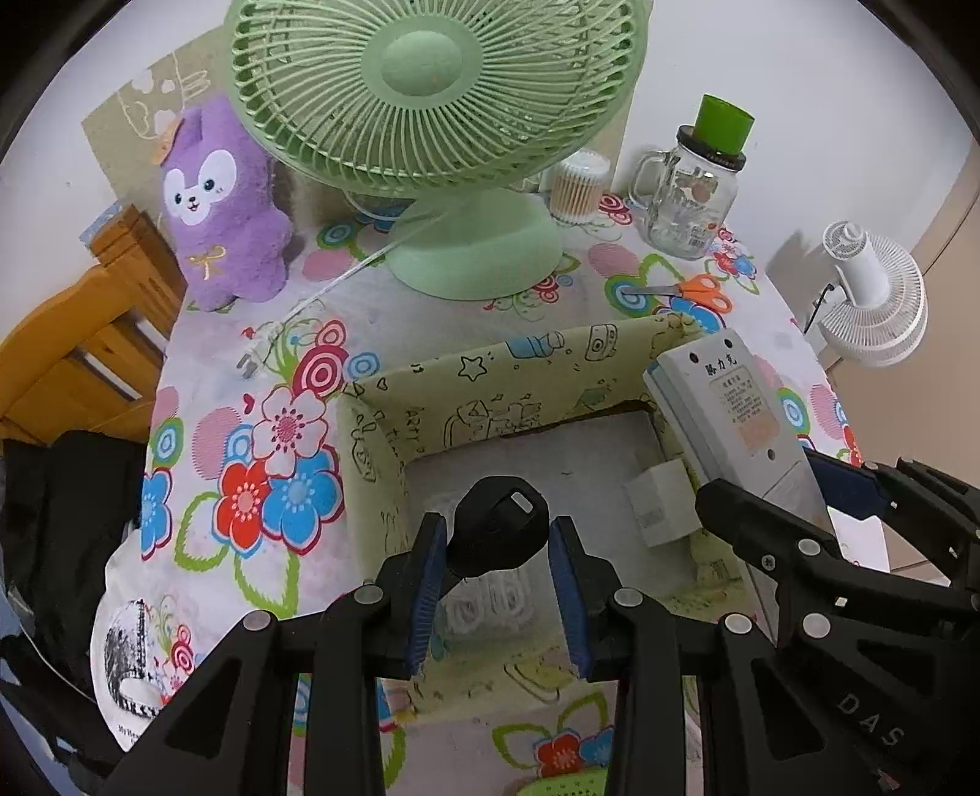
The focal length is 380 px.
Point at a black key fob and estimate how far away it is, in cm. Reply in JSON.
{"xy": [500, 530], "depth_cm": 12.0}
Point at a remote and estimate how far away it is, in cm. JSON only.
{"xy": [735, 417], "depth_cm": 10.9}
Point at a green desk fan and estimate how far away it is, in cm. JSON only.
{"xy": [441, 111], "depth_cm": 12.9}
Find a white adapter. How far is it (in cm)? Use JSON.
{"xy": [659, 503], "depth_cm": 19.9}
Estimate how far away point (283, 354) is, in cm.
28.6
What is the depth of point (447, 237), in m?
0.310
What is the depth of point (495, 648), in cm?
18.6
